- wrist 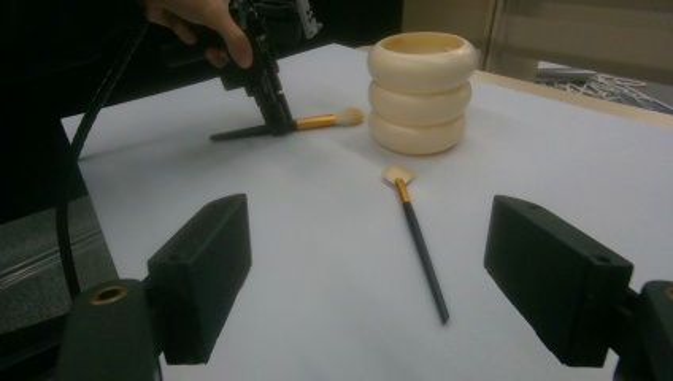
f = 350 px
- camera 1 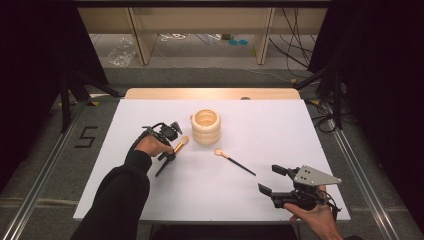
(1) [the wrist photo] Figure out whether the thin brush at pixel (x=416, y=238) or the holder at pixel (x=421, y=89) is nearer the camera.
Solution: thin brush
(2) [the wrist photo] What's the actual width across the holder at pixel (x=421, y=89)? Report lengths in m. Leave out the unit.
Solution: 0.096
